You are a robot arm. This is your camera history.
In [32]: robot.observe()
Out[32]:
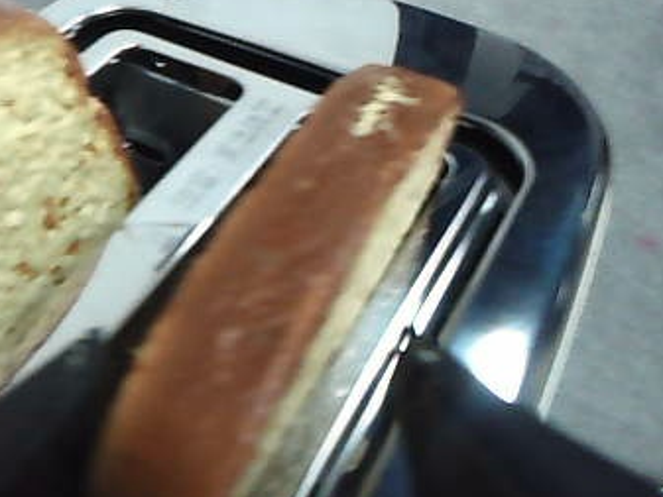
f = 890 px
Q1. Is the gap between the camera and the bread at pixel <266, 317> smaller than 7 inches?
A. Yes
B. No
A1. A. Yes

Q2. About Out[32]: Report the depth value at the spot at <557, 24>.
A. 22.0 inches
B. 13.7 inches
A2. A. 22.0 inches

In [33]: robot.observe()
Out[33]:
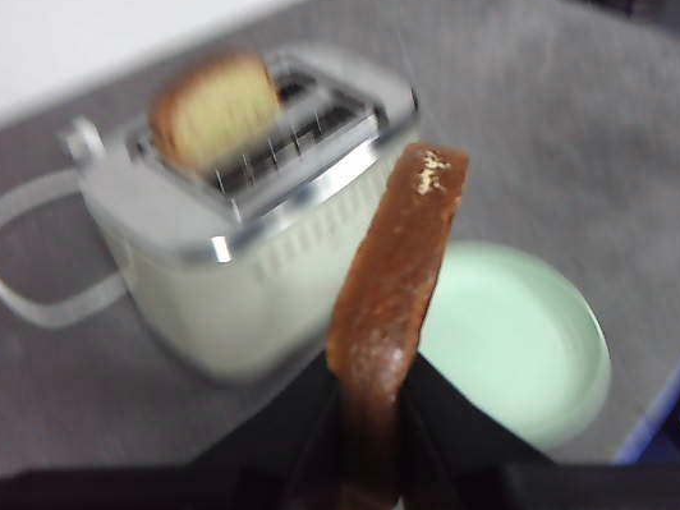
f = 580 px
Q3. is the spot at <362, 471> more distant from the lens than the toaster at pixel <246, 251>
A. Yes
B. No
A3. B. No

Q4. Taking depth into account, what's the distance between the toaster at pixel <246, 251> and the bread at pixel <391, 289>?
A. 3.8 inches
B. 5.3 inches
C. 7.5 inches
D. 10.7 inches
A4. D. 10.7 inches

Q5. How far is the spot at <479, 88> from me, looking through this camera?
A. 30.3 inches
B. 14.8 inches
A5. A. 30.3 inches

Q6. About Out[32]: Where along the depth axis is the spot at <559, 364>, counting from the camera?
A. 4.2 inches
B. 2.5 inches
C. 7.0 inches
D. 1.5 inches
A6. C. 7.0 inches

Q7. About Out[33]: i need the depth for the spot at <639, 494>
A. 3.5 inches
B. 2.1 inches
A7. B. 2.1 inches

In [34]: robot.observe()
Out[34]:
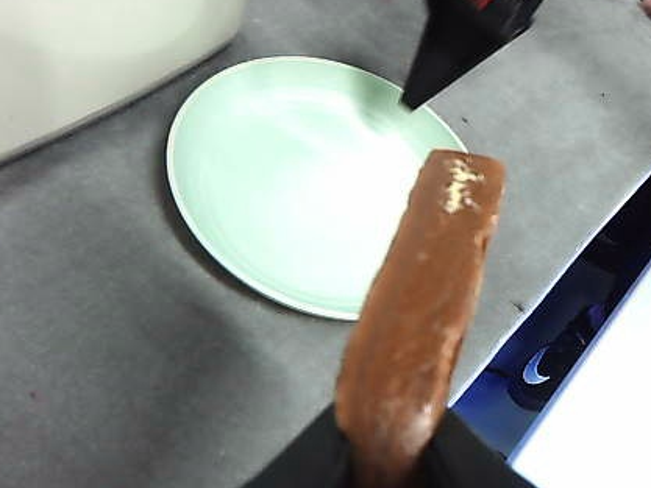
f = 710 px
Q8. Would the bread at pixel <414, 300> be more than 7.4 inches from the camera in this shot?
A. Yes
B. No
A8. B. No

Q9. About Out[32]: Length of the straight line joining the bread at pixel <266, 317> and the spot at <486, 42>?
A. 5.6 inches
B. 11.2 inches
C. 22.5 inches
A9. A. 5.6 inches

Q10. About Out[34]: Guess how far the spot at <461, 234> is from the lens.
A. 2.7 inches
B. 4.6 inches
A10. B. 4.6 inches

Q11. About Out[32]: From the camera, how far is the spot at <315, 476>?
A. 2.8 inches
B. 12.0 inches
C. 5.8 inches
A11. C. 5.8 inches

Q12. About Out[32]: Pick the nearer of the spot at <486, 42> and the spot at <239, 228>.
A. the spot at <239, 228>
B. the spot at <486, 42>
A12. A. the spot at <239, 228>

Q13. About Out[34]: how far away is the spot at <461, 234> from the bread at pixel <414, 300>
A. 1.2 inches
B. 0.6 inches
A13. B. 0.6 inches

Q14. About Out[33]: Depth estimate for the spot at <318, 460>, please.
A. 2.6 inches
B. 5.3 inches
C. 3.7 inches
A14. C. 3.7 inches

